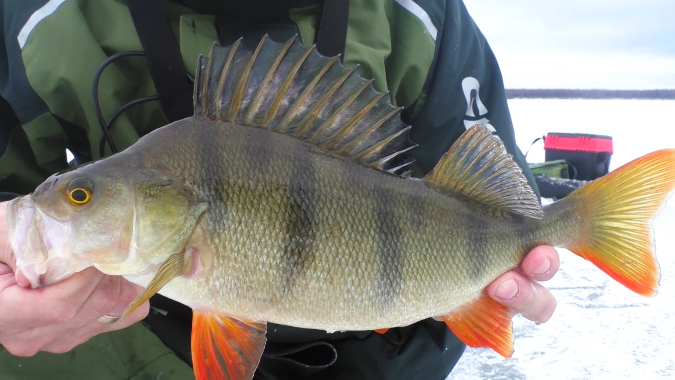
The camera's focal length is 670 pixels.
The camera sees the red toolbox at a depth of 143.9 inches.
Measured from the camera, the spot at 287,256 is 39.1 inches away.
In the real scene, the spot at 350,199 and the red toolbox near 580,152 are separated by 115.5 inches, point to point.
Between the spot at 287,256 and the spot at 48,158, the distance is 23.1 inches.
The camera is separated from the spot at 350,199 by 41.0 inches.
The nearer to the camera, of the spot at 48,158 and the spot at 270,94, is the spot at 270,94.
